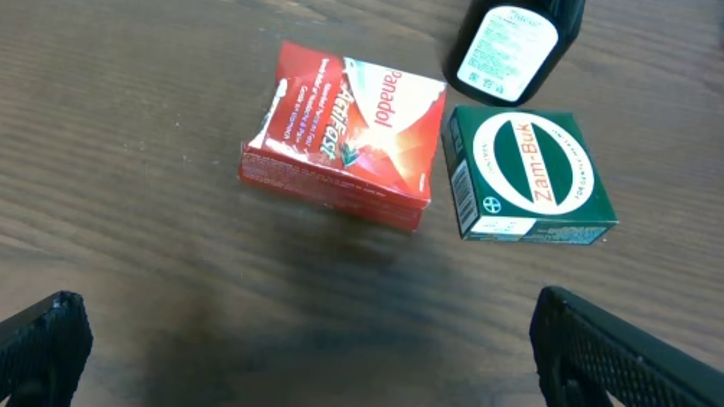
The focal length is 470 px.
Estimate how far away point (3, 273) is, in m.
0.20
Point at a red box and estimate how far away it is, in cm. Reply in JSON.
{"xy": [348, 136], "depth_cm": 20.9}
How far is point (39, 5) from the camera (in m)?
0.29
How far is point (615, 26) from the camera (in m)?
0.32
